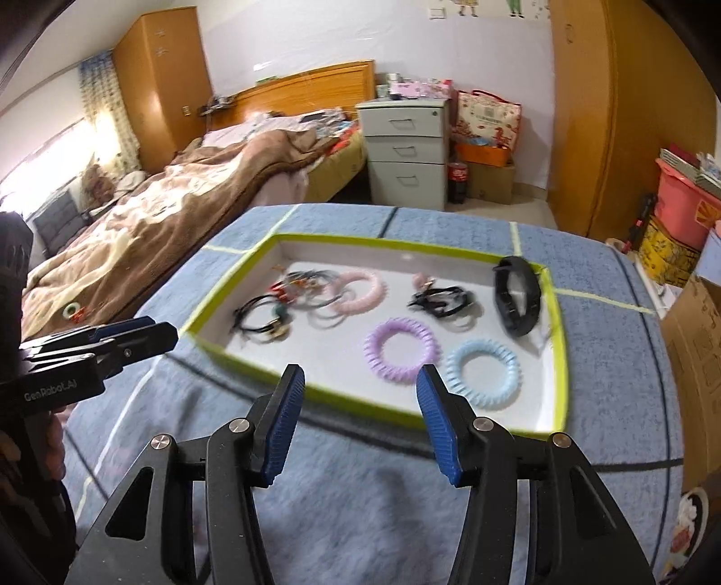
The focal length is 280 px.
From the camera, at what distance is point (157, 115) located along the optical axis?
1349 millimetres

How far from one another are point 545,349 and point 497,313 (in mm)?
54

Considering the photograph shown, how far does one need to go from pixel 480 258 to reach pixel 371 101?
4.702ft

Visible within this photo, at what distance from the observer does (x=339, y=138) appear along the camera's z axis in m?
1.169

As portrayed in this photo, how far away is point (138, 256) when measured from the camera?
20.52 inches

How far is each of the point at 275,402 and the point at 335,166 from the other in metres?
1.148

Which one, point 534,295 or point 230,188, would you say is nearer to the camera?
point 534,295

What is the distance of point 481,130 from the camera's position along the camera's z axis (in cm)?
115.5

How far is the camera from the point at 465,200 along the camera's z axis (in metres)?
1.403

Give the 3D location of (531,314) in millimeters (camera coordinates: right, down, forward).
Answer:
(119, 8, 164)

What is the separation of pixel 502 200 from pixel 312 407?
158.0 centimetres

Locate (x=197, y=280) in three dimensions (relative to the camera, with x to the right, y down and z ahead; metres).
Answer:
(-0.203, -0.028, 0.307)

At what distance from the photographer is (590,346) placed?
6.75 inches

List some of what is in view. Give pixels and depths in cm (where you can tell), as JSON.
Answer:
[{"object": "pink coil band", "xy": [360, 290]}, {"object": "blue coil band", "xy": [483, 373]}, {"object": "bed", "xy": [189, 189]}, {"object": "black watch band", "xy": [517, 303]}, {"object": "purple coil band", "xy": [400, 348]}, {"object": "green-rimmed white tray", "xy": [352, 402], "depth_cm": 15.2}]

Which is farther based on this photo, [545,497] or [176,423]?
[176,423]

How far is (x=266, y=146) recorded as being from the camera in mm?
802

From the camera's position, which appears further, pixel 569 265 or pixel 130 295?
pixel 130 295

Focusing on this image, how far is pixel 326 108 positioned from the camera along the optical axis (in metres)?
1.414
